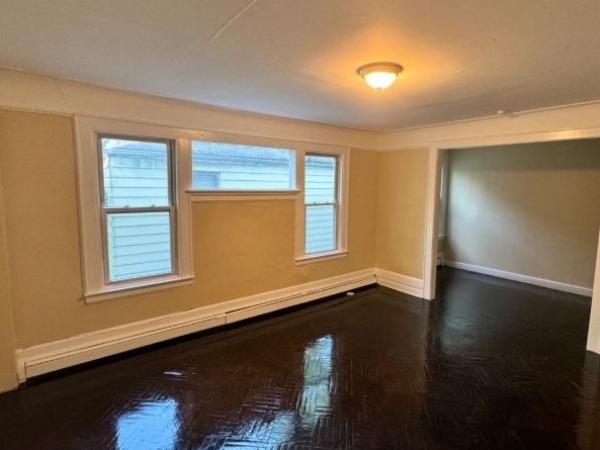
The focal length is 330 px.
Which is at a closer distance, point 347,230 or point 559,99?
point 559,99

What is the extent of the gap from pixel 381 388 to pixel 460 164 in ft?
17.9

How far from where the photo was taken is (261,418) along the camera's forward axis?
8.43 feet

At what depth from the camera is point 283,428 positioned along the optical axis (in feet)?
8.04

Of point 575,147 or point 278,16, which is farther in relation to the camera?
point 575,147

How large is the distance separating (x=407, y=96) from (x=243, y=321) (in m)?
3.26

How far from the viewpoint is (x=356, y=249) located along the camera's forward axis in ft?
18.3

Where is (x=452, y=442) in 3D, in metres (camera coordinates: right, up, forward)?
(1.06, -1.51, 2.29)

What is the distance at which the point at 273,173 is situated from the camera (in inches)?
177

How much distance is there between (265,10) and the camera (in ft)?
5.42

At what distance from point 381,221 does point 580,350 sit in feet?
10.1

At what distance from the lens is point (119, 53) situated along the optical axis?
2.29 m

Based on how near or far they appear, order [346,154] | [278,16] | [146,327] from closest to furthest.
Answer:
1. [278,16]
2. [146,327]
3. [346,154]

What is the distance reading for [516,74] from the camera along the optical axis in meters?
2.46

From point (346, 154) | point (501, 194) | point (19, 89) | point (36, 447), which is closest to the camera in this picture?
point (36, 447)

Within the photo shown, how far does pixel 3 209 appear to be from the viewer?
9.20ft

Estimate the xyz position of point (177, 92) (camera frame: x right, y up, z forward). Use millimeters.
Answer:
(-1186, 1297, 3267)

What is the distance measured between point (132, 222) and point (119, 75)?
57.5 inches

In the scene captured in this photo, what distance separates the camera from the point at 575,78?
8.29 ft

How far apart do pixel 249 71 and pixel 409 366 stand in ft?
10.0

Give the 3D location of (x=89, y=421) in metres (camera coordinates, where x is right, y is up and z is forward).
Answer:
(-1.54, -1.44, 2.54)

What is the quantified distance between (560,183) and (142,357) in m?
6.67
